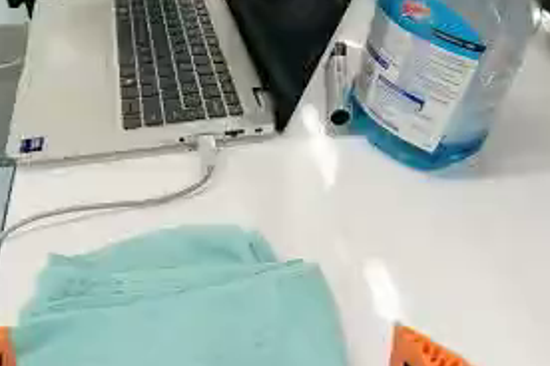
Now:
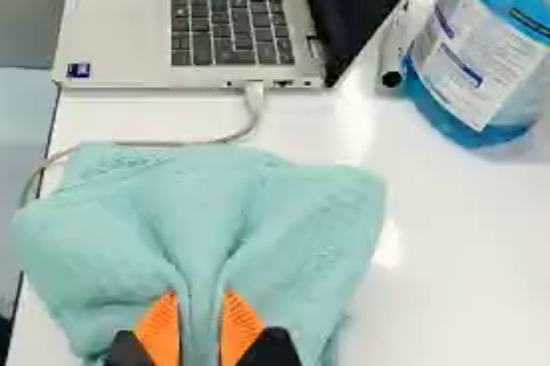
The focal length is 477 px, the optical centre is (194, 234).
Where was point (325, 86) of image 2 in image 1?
[276, 131]
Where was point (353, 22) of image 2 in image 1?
[295, 71]
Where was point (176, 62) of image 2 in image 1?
[128, 126]
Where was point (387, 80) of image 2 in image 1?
[336, 119]
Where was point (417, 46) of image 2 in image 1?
[358, 83]
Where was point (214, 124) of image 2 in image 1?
[170, 179]
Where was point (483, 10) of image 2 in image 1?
[408, 37]
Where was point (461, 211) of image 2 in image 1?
[430, 233]
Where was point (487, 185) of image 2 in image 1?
[452, 204]
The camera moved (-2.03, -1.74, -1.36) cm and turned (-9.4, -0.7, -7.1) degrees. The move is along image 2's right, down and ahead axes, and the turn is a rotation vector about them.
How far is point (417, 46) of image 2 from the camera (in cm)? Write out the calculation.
Match in image 1: (358, 83)
Lens distortion: small
Corrected for the turn = (358, 83) rotated by (9.4, 0.7, 7.1) degrees = (399, 15)
Disparity in y = 15 − 46 = -31 px
Pixels from centre = 15 − 234 = -219 px
Depth = (focal length × move down − pixels from centre × move ahead) ÷ disparity = (477 × (-1.74) − (-219) × (-1.36)) ÷ (-31) = (-829.98 − 297.84) ÷ (-31) = -1127.82 ÷ (-31) = 36.4 cm
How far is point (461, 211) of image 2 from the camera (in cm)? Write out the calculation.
Match in image 1: (430, 233)
Lens distortion: small
Corrected for the turn = (430, 233) rotated by (9.4, 0.7, 7.1) degrees = (443, 184)
Disparity in y = 184 − 211 = -27 px
Pixels from centre = 184 − 234 = -50 px
Depth = (focal length × move down − pixels from centre × move ahead) ÷ disparity = (477 × (-1.74) − (-50) × (-1.36)) ÷ (-27) = (-829.98 − 68) ÷ (-27) = -897.98 ÷ (-27) = 33.3 cm
